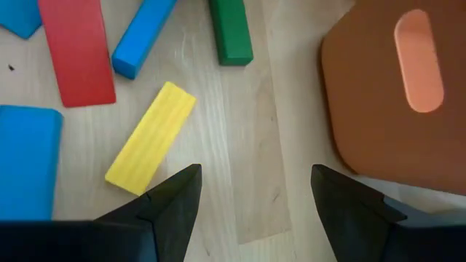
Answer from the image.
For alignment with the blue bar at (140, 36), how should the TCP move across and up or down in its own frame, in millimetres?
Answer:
Shift 68 millimetres to the left and 59 millimetres up.
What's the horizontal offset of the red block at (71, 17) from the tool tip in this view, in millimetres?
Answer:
That's 102 millimetres to the left.
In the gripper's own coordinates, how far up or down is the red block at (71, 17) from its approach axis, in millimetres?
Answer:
It's 69 millimetres up.
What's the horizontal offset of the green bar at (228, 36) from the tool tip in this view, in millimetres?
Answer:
That's 15 millimetres to the left.
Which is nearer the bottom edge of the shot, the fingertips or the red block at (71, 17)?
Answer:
The fingertips are closer to the bottom edge than the red block at (71, 17).
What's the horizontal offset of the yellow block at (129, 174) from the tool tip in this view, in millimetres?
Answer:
That's 72 millimetres to the left.
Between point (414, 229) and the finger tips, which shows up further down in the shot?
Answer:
In the shot, point (414, 229) appears further down.
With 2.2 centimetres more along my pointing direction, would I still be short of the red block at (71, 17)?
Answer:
Yes.
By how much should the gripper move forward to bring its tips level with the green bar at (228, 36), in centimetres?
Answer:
It's 9.6 centimetres.
